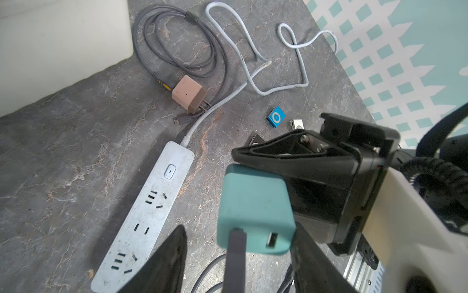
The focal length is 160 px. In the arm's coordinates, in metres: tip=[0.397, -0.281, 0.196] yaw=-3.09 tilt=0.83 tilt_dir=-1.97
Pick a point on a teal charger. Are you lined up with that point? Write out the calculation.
Teal charger: at (256, 209)
Where the gripper would land if lowered vertically: (236, 234)
Gap right in the picture ≈ 0.006 m
Gap up in the picture ≈ 0.015 m
Picture right, in the arm's axes = (cos(yaw), sin(yaw)) = (cos(-3.09), sin(-3.09)) = (-0.999, -0.052)
Picture up, in the arm's axes = (-sin(yaw), cos(yaw)) = (0.052, -0.999)
Move = gap right × picture right + gap up × picture up = 0.006 × (-0.999, -0.052) + 0.015 × (0.052, -0.999) = (-0.005, -0.015) m
Target = tip + move = (0.397, -0.281) + (-0.005, -0.015) = (0.392, -0.296) m
Distance to move = √((-0.005)² + (-0.015)²) = 0.016 m
Lined up (within 0.02 m)? 0.016 < 0.02, so yes
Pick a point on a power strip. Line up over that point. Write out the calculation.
Power strip: at (129, 252)
Where the gripper would land if lowered vertically: (236, 234)
Gap right in the picture ≈ -0.066 m
Gap up in the picture ≈ -0.044 m
Picture right, in the arm's axes = (cos(yaw), sin(yaw)) = (cos(-3.09), sin(-3.09)) = (-0.999, -0.052)
Picture up, in the arm's axes = (-sin(yaw), cos(yaw)) = (0.052, -0.999)
Move = gap right × picture right + gap up × picture up = -0.066 × (-0.999, -0.052) + (-0.044) × (0.052, -0.999) = (0.064, 0.047) m
Target = tip + move = (0.397, -0.281) + (0.064, 0.047) = (0.461, -0.234) m
Distance to move = √(0.064² + 0.047²) = 0.079 m
Lined up before the move (within 0.02 m)? 0.079 ≥ 0.02, so no
